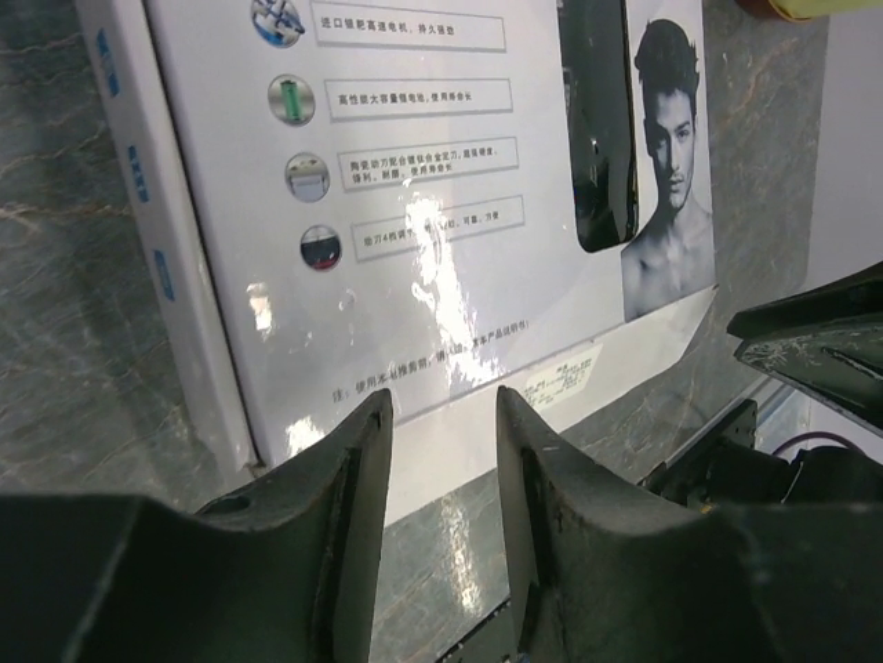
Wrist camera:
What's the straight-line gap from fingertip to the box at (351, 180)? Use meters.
0.070 m, roughly.
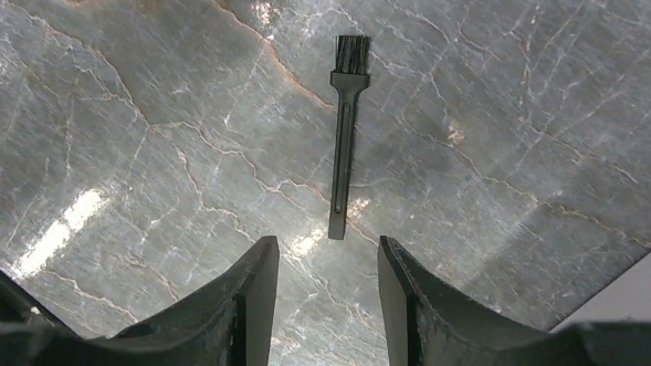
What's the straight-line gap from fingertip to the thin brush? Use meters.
0.059 m, roughly.
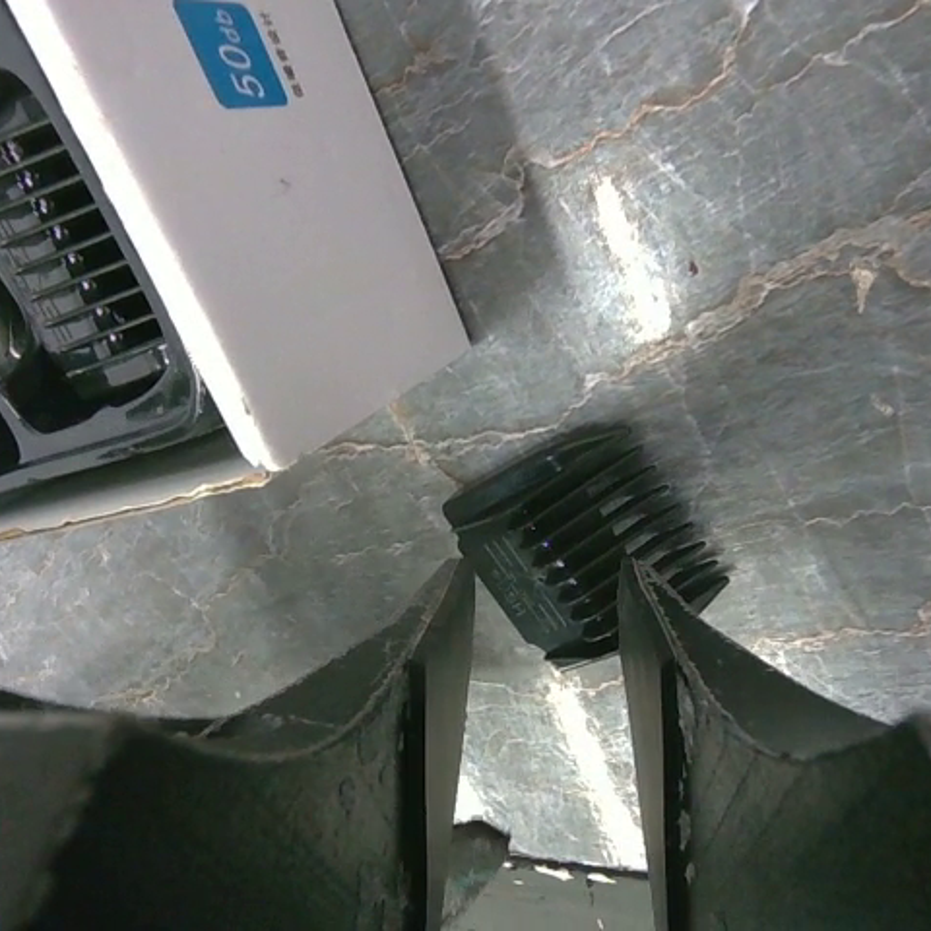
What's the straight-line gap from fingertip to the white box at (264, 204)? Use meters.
0.082 m, roughly.
